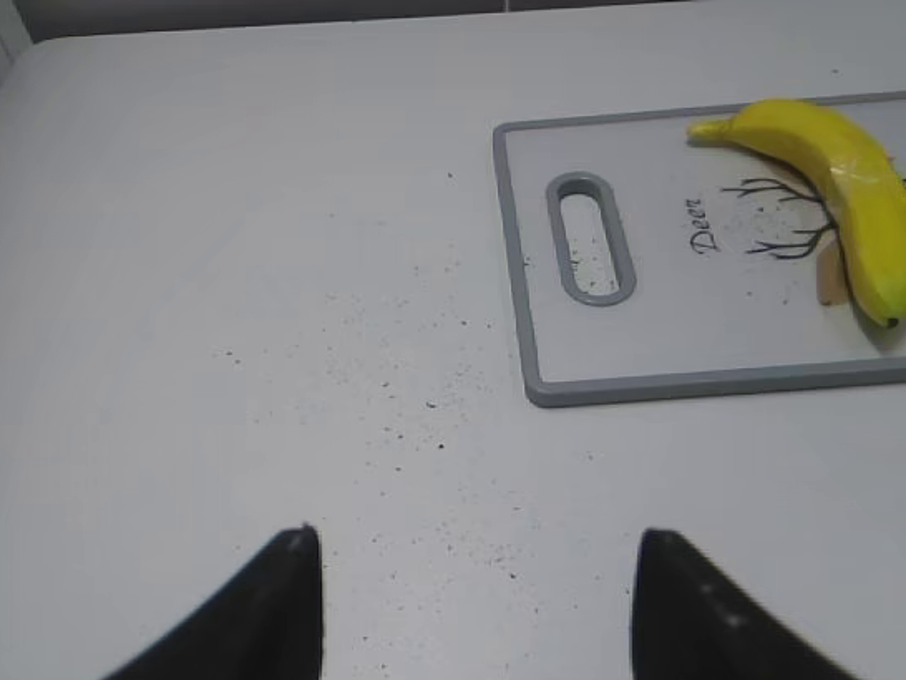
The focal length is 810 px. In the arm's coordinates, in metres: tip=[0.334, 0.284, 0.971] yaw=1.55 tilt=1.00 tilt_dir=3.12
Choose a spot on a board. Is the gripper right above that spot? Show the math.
Board: at (674, 332)
Spot straight below the gripper: below the image
Offset right in the image ≈ 0.105 m
Offset up in the image ≈ 0.226 m
Image right, in the arm's axes = (cos(yaw), sin(yaw)) = (cos(1.55), sin(1.55)) = (0.021, 1.000)
Image up, in the arm's axes = (-sin(yaw), cos(yaw)) = (-1.000, 0.021)
Move = offset right × image right + offset up × image up = 0.105 × (0.021, 1.000) + 0.226 × (-1.000, 0.021) = (-0.224, 0.110) m
Goal = tip + move = (0.334, 0.284) + (-0.224, 0.110) = (0.110, 0.394) m
Distance to move = √((-0.224)² + 0.110²) = 0.250 m
Lined up (within 0.02 m)? 0.250 ≥ 0.02, so no
